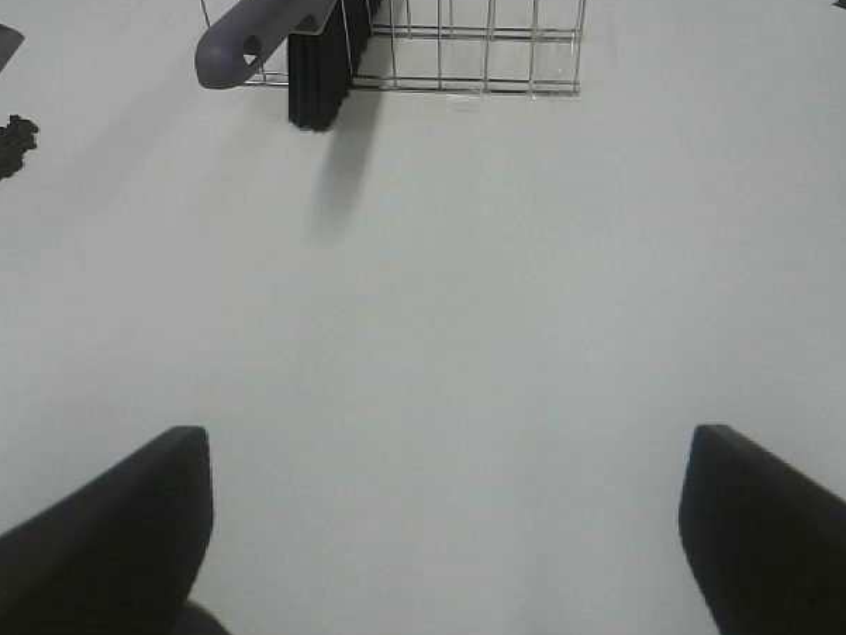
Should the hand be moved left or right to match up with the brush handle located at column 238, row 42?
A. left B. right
A. left
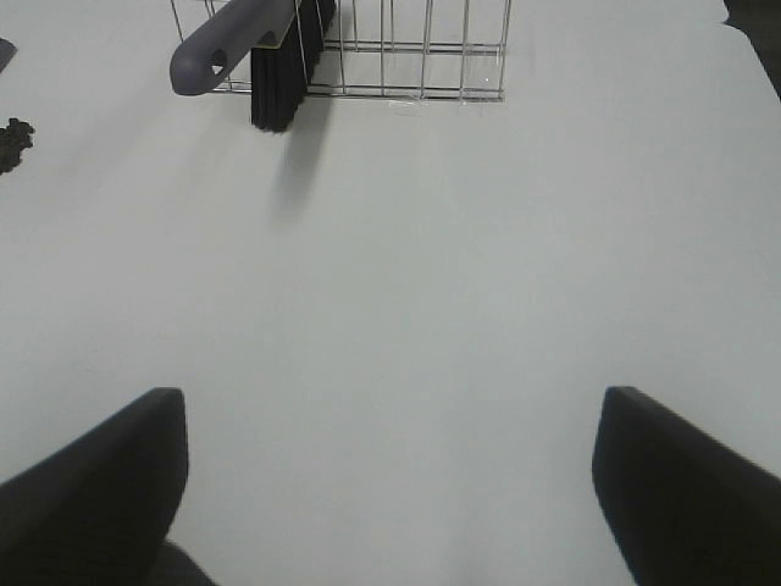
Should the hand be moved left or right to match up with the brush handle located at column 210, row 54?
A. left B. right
A. left
